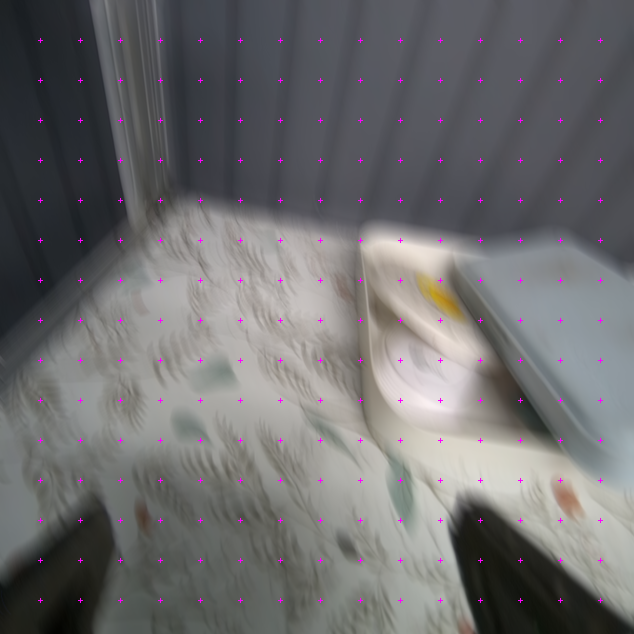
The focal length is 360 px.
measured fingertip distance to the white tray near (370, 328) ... 14.8 centimetres.
